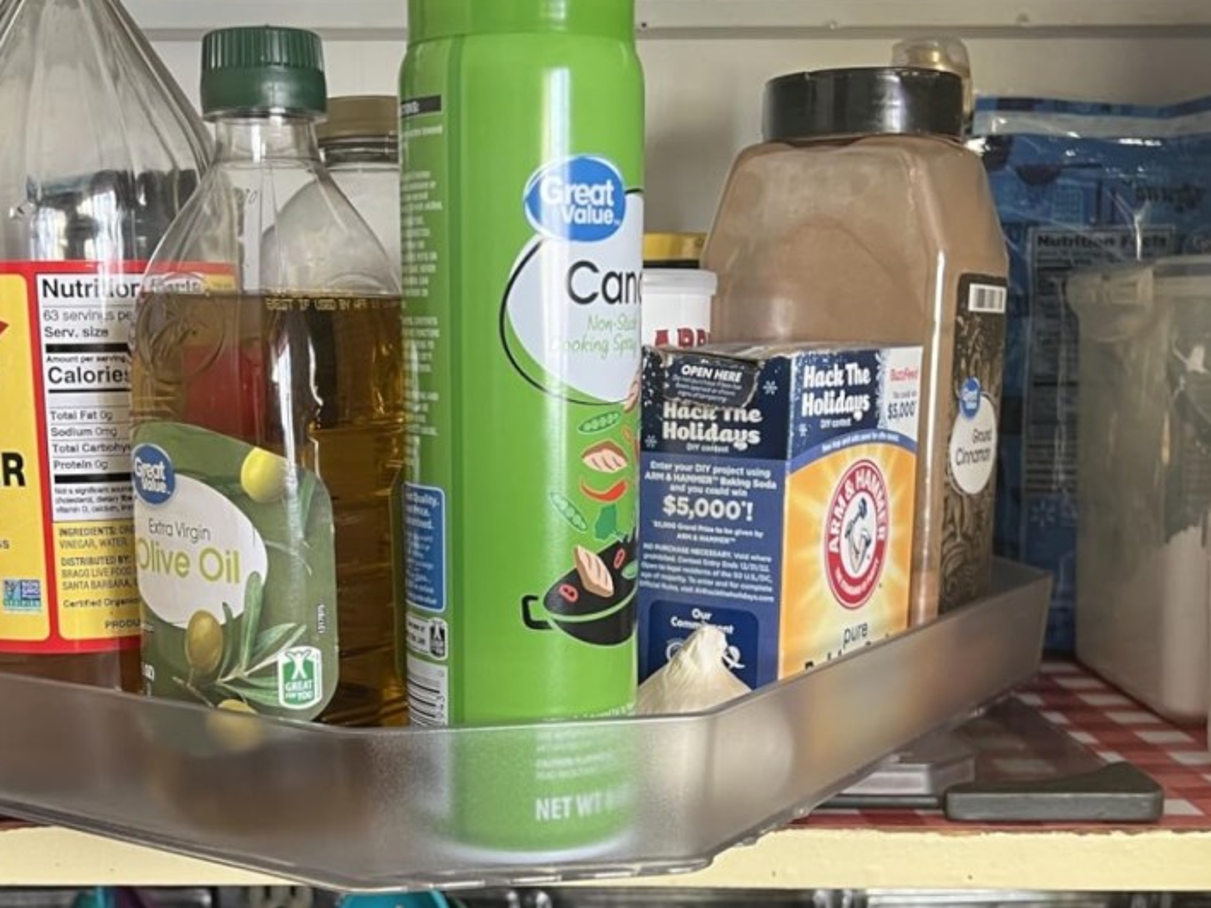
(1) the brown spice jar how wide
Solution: 3.7 inches
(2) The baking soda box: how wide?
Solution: 3.0 inches
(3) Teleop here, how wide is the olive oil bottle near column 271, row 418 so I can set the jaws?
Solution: 2.8 inches
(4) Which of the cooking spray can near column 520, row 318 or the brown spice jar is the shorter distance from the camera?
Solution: The cooking spray can
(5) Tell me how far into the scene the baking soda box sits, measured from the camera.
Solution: 20.0 inches
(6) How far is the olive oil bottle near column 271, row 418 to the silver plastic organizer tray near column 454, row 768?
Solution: 4.1 inches
